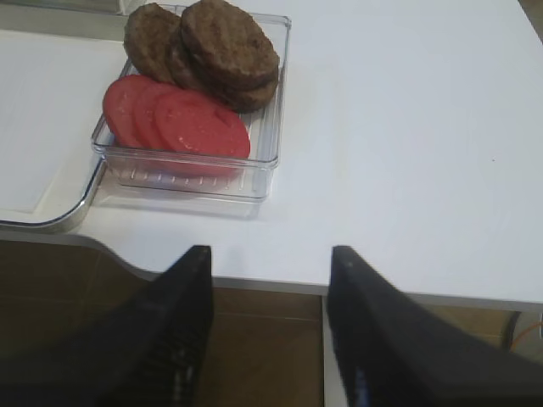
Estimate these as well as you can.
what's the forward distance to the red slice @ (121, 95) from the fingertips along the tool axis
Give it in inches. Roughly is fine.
9 inches or so.

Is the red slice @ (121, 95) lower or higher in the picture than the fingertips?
In the picture, the red slice @ (121, 95) appears higher than the fingertips.

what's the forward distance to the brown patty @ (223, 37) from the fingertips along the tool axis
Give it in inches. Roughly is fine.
11 inches or so.

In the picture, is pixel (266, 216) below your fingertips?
No.

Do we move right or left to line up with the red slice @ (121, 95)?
Hmm, left.

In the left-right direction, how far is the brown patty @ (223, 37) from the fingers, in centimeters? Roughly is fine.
That's 4 centimeters to the left.

